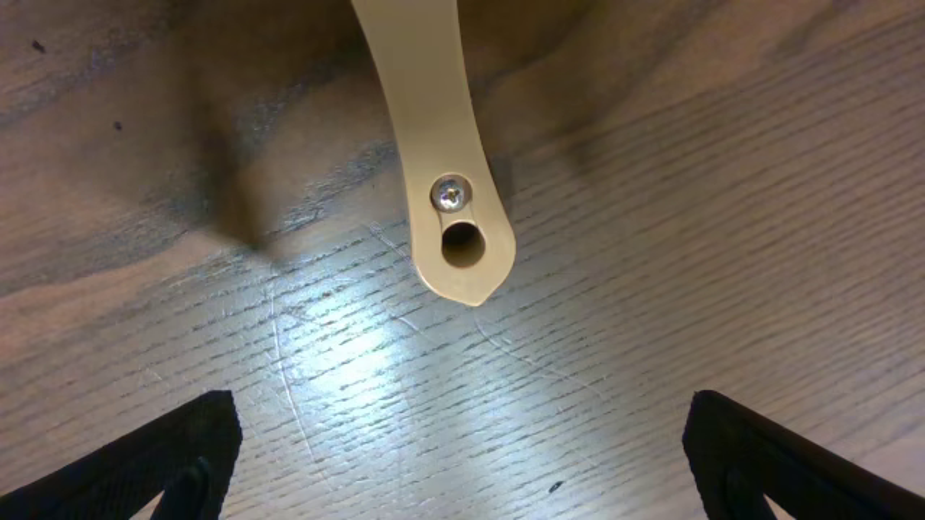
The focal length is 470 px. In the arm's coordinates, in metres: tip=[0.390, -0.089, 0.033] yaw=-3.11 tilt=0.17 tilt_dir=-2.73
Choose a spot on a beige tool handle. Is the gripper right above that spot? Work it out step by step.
Beige tool handle: at (464, 247)
Spot straight below the gripper: (434, 325)
Error right in the image ≈ 0.006 m
Error up in the image ≈ 0.028 m
Image right, in the arm's axes = (cos(yaw), sin(yaw)) = (cos(-3.11), sin(-3.11)) = (-1.000, -0.032)
Image up, in the arm's axes = (-sin(yaw), cos(yaw)) = (0.032, -1.000)
Move = error right * image right + error up * image up = 0.006 * (-1.000, -0.032) + 0.028 * (0.032, -1.000) = (-0.005, -0.028) m
New position = tip + move = (0.390, -0.089) + (-0.005, -0.028) = (0.385, -0.117) m
Distance to move = sqrt((-0.005)^2 + (-0.028)^2) = 0.028 m
Lined up (within 0.02 m)? 0.028 >= 0.02, so no
